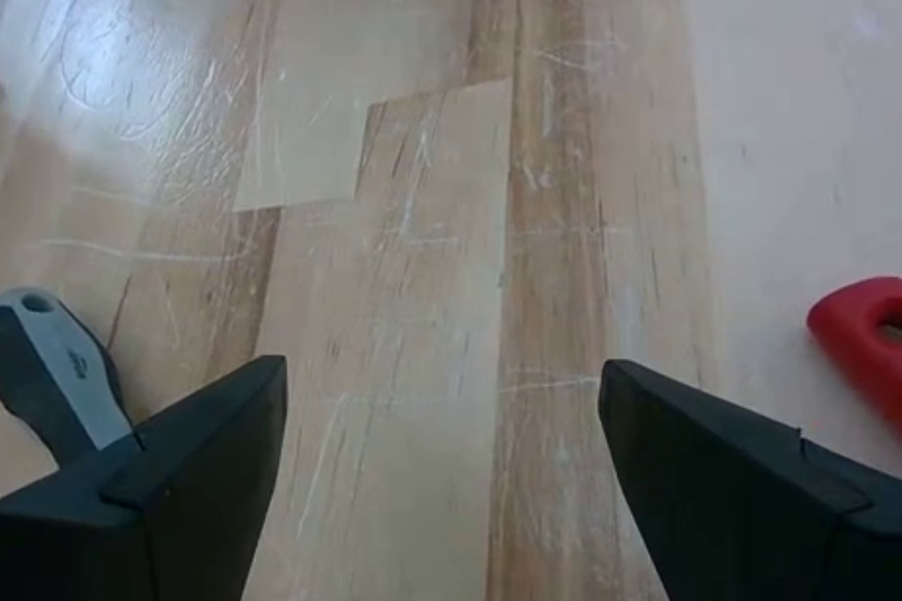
[request] Which side of the image centre is crowded by the grey handle, right or left?
[reply] left
[request] From the camera's view, which way should the gripper move to get away from the grey handle: right or left?
[reply] right
